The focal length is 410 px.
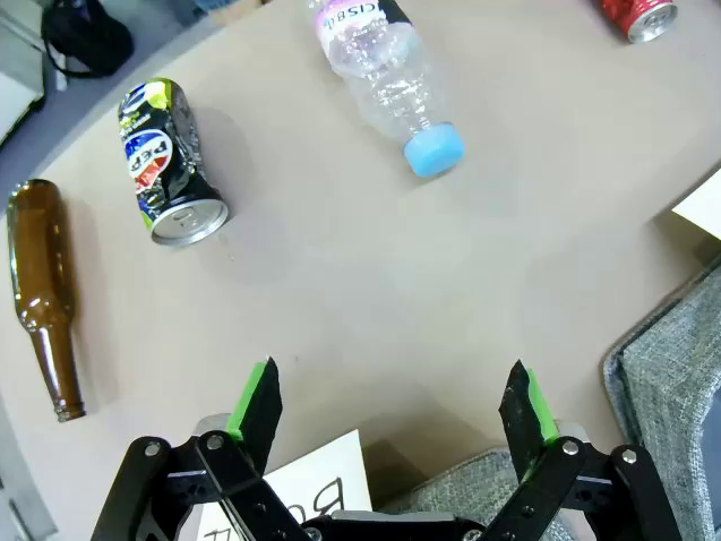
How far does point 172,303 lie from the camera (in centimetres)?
21.2

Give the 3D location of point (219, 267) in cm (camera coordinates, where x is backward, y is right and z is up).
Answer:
(-21.5, -7.7, 0.2)

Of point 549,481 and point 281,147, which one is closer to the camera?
point 549,481

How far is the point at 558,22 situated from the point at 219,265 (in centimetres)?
28.9

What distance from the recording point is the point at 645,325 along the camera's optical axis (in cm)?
20.0

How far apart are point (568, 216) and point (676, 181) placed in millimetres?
96

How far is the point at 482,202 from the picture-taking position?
0.726 feet

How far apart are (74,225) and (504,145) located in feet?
0.915

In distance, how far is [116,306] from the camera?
21.3cm

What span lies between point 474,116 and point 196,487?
23.5 centimetres

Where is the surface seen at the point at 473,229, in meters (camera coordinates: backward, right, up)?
(-0.218, 0.062, 0.023)

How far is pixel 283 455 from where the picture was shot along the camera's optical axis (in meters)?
0.197

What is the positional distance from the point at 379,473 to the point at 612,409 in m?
0.137

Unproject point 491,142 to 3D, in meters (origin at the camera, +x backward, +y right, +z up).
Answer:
(-0.229, 0.078, 0.077)

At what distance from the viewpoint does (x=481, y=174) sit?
0.225 m

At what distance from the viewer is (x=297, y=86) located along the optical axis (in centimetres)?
23.8

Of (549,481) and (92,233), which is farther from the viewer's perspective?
(92,233)

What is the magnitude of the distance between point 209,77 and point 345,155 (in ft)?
0.370

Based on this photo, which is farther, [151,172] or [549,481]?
[151,172]

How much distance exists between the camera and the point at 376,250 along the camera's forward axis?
0.216m

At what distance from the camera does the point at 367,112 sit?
0.217 m
